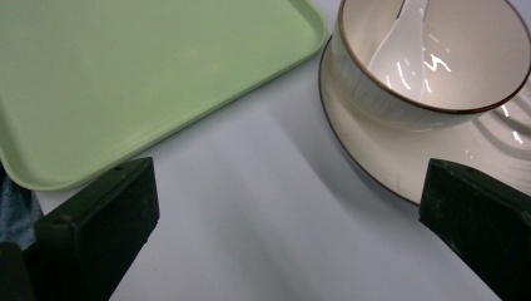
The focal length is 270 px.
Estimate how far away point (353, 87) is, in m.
0.166
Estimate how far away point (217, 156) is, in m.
0.202
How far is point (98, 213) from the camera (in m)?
0.060
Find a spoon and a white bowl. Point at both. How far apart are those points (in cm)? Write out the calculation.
Spoon: at (397, 60), depth ≈ 19.8 cm
White bowl: at (476, 34), depth ≈ 18.8 cm
Gap in the image plane ≈ 5.3 cm
Depth gap = 19.8 - 18.8 = 1.0 cm
Distance = sqrt(gap in the image plane^2 + depth gap^2) = sqrt(5.3^2 + 1.0^2) = 5.4 cm
